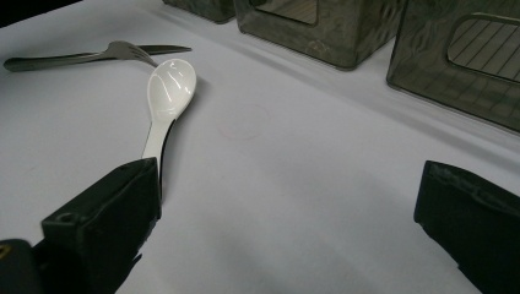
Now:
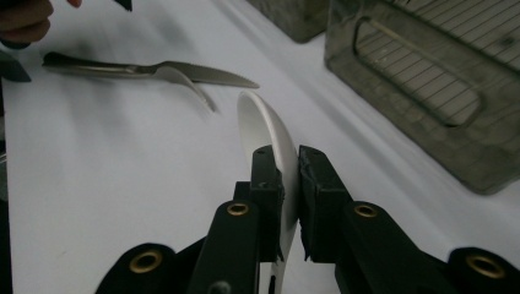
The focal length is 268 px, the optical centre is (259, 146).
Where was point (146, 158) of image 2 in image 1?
[103, 103]
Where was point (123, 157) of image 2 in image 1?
[83, 106]
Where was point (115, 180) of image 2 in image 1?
[77, 120]
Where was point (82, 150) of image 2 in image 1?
[45, 110]
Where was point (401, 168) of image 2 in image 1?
[297, 70]
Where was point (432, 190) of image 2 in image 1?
[318, 76]
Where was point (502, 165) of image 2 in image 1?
[345, 36]
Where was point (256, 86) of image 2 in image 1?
[190, 49]
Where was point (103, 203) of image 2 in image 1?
[67, 135]
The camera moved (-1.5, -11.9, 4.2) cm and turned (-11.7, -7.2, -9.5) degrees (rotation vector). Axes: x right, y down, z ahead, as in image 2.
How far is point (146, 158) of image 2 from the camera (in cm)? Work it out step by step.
Match in image 1: (103, 103)
Lens distortion: small
Without the rotation = (103, 103) rotated by (11.7, 7.2, 9.5) degrees = (151, 26)
Parallax in y = 26 − 158 = -132 px
Pixels from centre = 26 − 146 = -120 px
Depth = (focal length × move down − pixels from centre × move ahead) ÷ parallax = (268 × (-11.9) − (-120) × 4.2) ÷ (-132) = (-3189.2 − (-504)) ÷ (-132) = -2685.2 ÷ (-132) = 20.3 cm
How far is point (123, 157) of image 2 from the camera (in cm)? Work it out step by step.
Match in image 1: (83, 106)
Lens distortion: small
Without the rotation = (83, 106) rotated by (11.7, 7.2, 9.5) degrees = (132, 26)
Parallax in y = 26 − 157 = -131 px
Pixels from centre = 26 − 146 = -120 px
Depth = (focal length × move down − pixels from centre × move ahead) ÷ parallax = (268 × (-11.9) − (-120) × 4.2) ÷ (-131) = (-3189.2 − (-504)) ÷ (-131) = -2685.2 ÷ (-131) = 20.5 cm
